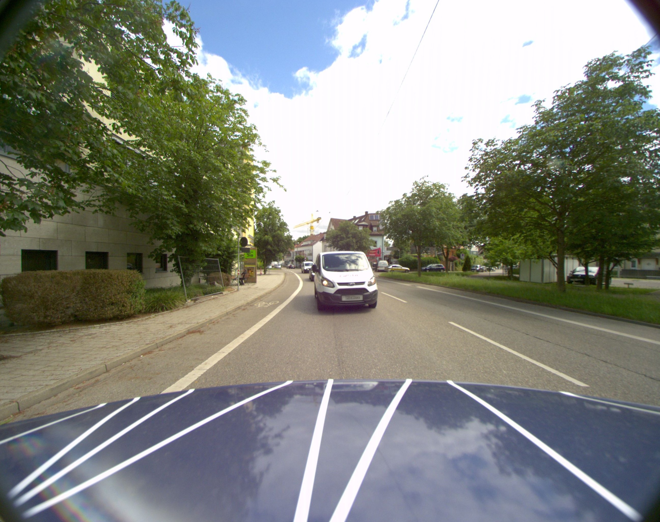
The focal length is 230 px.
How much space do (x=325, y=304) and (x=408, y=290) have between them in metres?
8.16

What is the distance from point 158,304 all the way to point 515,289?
16.7 metres

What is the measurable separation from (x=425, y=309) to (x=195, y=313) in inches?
326

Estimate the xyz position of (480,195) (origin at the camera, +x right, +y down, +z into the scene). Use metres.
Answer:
(6.59, -3.01, 10.25)

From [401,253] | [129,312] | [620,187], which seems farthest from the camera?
[401,253]

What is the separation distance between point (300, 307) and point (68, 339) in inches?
243

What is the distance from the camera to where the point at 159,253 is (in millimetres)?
9686

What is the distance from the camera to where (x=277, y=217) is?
105 ft

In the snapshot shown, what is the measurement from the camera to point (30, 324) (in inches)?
211

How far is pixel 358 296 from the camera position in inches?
288

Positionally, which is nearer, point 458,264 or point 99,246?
point 99,246

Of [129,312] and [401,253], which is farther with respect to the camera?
[401,253]

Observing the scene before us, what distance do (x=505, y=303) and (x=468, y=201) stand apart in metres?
5.32

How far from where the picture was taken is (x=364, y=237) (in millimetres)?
40327

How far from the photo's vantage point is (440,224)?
1781 centimetres

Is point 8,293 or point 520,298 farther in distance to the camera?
point 520,298

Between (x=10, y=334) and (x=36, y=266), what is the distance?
6.51 ft

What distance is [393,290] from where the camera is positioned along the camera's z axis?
13.4 meters

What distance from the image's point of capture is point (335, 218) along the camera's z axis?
196 feet

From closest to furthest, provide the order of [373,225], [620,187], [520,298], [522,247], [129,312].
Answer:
[129,312] → [620,187] → [520,298] → [522,247] → [373,225]

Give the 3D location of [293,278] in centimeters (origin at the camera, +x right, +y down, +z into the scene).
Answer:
(-428, 166, 2632)

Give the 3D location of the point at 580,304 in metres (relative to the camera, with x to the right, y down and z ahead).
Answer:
(8.56, 1.40, 7.97)

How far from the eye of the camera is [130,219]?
8.54 meters
